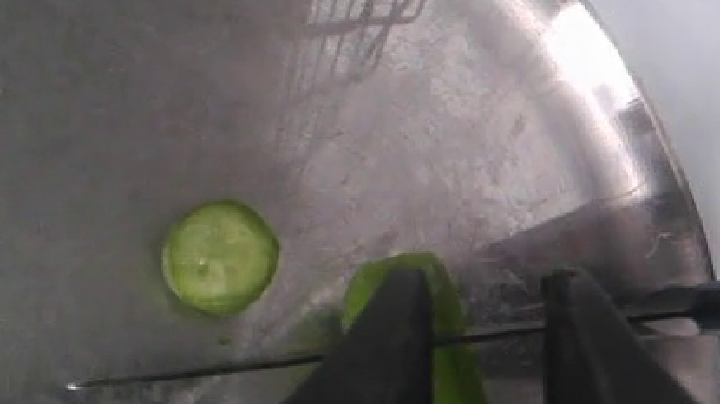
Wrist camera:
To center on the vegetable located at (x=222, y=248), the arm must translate left.
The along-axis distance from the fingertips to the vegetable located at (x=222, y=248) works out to 45 millimetres.
